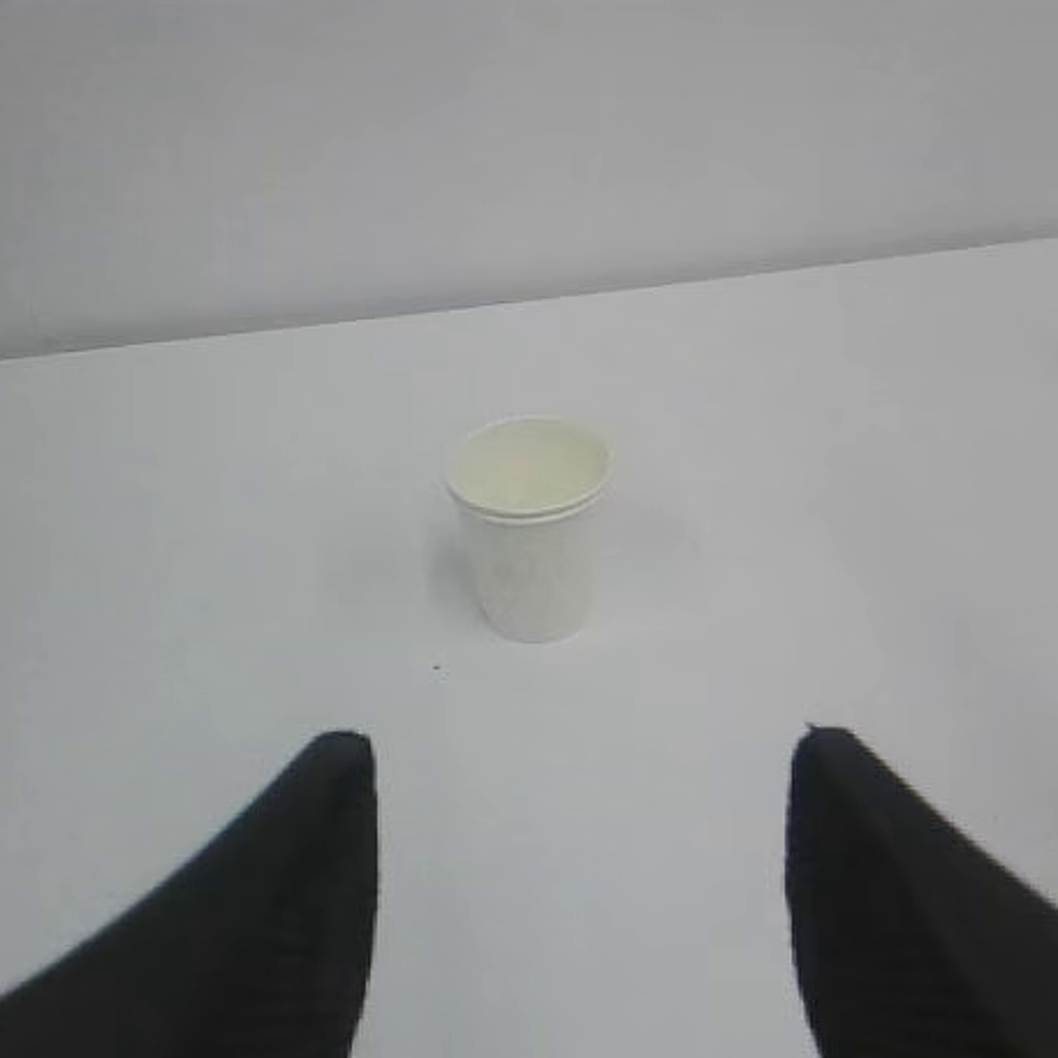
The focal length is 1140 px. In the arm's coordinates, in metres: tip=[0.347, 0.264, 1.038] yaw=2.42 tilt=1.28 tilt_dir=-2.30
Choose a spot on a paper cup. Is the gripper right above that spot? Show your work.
Paper cup: pixel (531, 526)
Where the gripper would land: below the picture
Offset right in the picture ≈ -0.014 m
Offset up in the picture ≈ 0.303 m
Picture right, in the arm's axes = (cos(yaw), sin(yaw)) = (cos(2.42), sin(2.42)) = (-0.751, 0.661)
Picture up, in the arm's axes = (-sin(yaw), cos(yaw)) = (-0.661, -0.751)
Move = offset right * picture right + offset up * picture up = -0.014 * (-0.751, 0.661) + 0.303 * (-0.661, -0.751) = (-0.190, -0.237) m
Target = tip + move = (0.347, 0.264) + (-0.190, -0.237) = (0.157, 0.027) m
Length of the move = sqrt((-0.190)^2 + (-0.237)^2) = 0.304 m
Lined up (within 0.02 m)? 0.304 >= 0.02, so no
